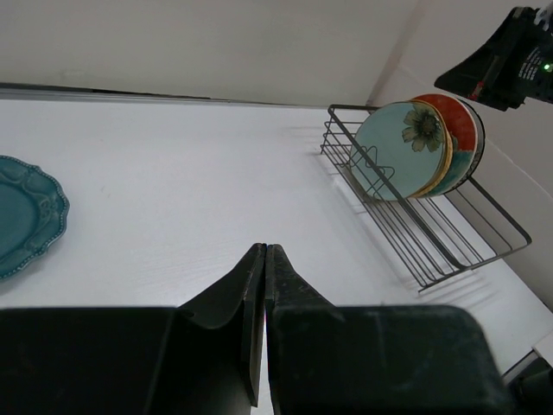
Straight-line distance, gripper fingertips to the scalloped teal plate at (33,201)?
roughly 42.1 cm
